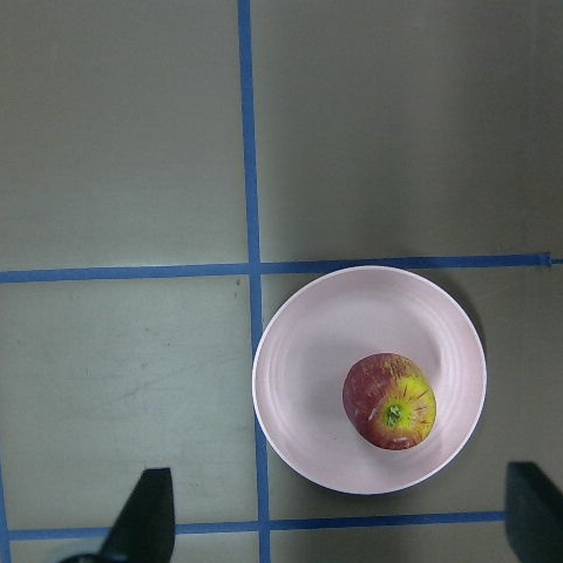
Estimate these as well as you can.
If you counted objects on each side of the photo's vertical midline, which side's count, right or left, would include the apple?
right
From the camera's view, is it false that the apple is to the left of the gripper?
yes
